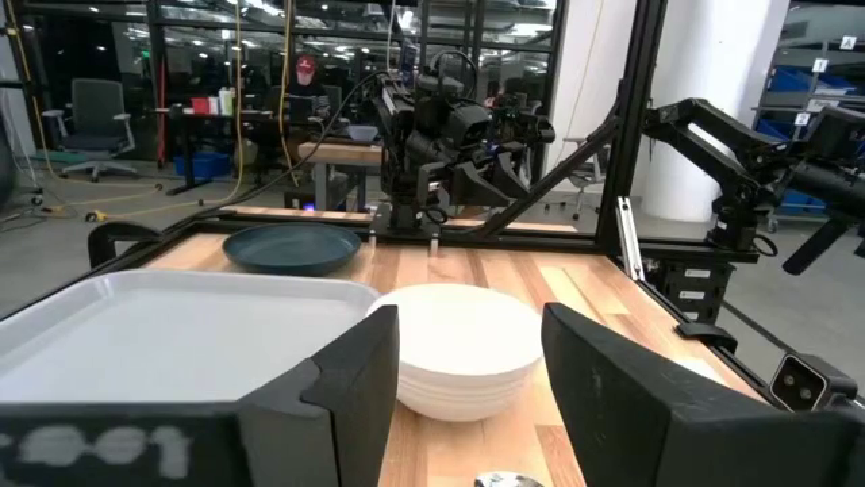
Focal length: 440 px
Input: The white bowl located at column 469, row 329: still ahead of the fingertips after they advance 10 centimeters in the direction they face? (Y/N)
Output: Y
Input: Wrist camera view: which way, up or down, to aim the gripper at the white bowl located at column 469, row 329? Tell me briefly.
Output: Direction: down.
